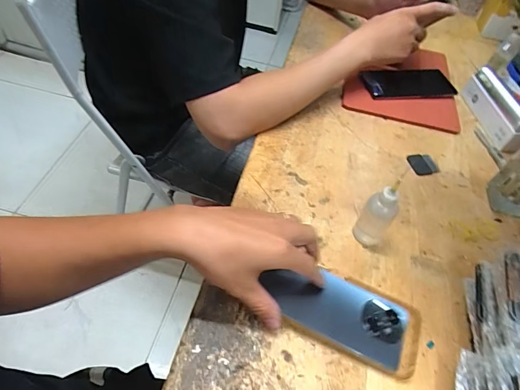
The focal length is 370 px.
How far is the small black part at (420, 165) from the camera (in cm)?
57.2
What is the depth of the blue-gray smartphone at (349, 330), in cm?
39.6
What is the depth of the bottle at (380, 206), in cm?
43.6
